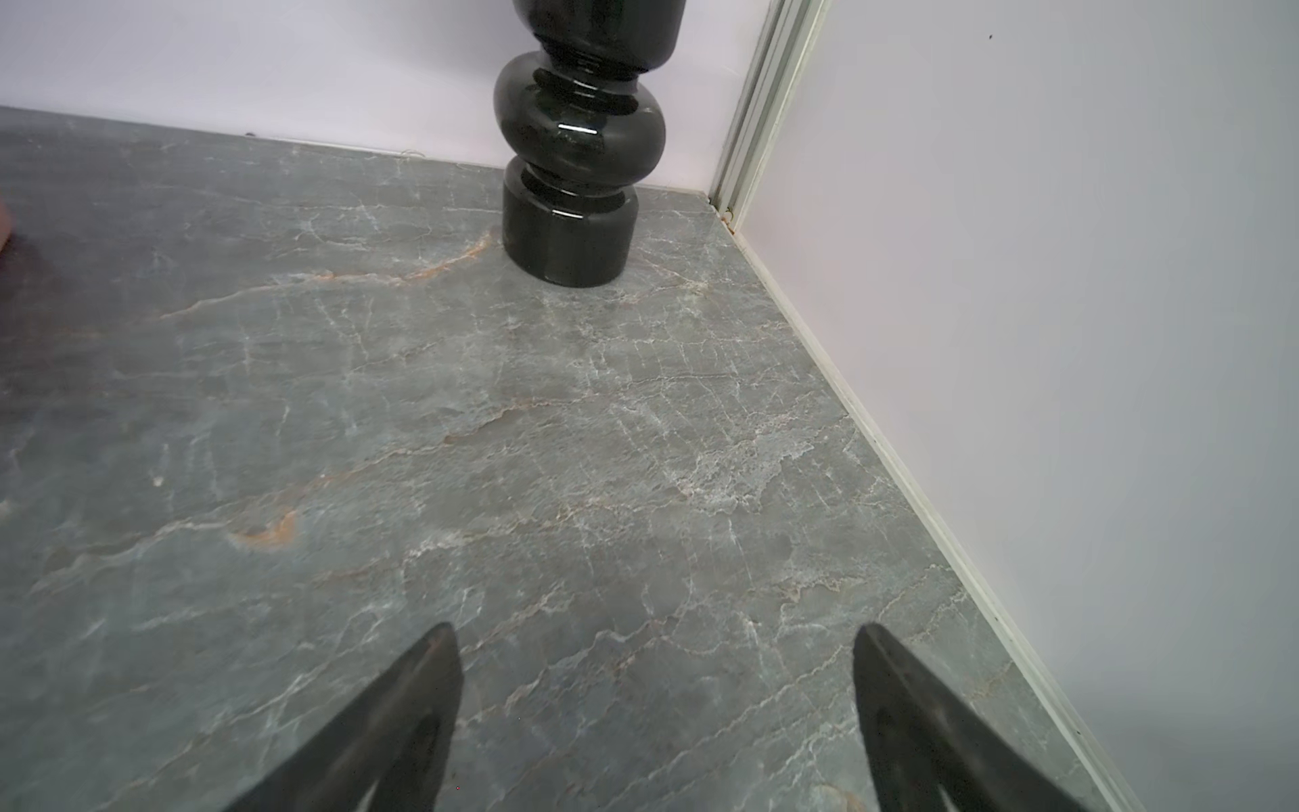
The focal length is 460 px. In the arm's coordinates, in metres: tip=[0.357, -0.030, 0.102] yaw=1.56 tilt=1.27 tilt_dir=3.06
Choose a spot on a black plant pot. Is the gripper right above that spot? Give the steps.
Black plant pot: pixel (579, 116)
Spot straight below the gripper: (596, 749)
Gap right in the image ≈ -0.047 m
Gap up in the image ≈ 0.243 m
Image right, in the arm's axes = (cos(yaw), sin(yaw)) = (cos(1.56), sin(1.56)) = (0.011, 1.000)
Image up, in the arm's axes = (-sin(yaw), cos(yaw)) = (-1.000, 0.011)
Move = gap right * image right + gap up * image up = -0.047 * (0.011, 1.000) + 0.243 * (-1.000, 0.011) = (-0.244, -0.044) m
New position = tip + move = (0.357, -0.030) + (-0.244, -0.044) = (0.113, -0.074) m
Distance to move = sqrt((-0.244)^2 + (-0.044)^2) = 0.248 m
Lined up (within 0.02 m)? 0.248 >= 0.02, so no
